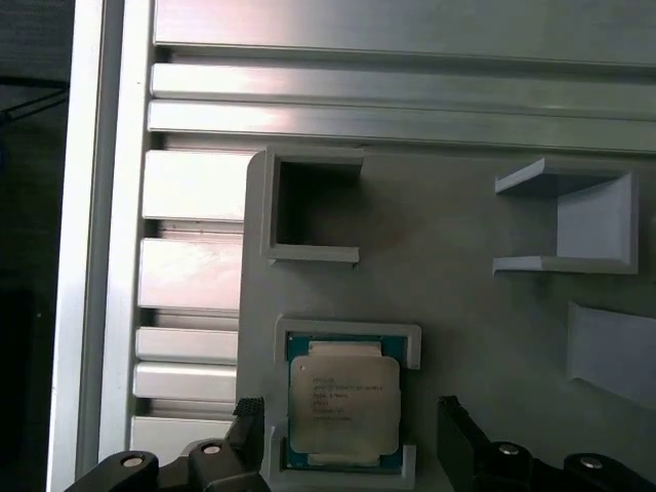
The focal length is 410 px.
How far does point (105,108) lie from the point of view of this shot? around 7.3 in
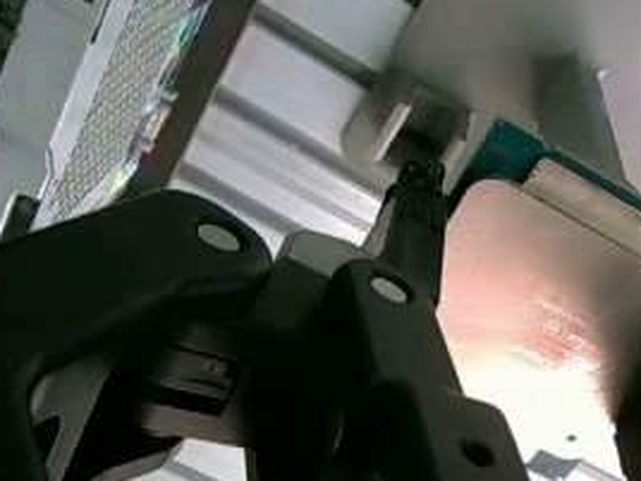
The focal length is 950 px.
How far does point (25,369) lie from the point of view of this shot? around 3.2 in
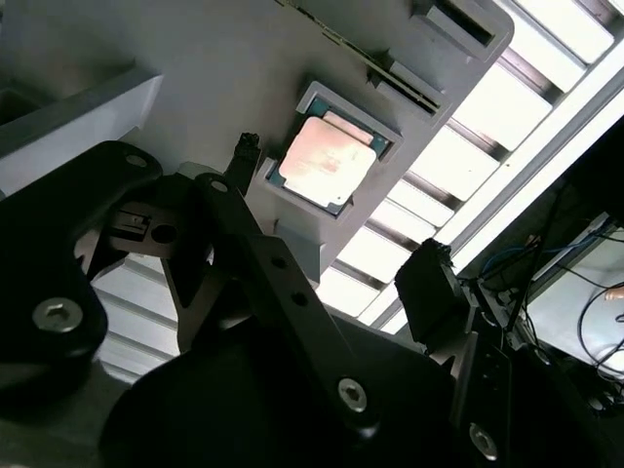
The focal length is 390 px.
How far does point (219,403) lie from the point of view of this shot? around 2.4 in
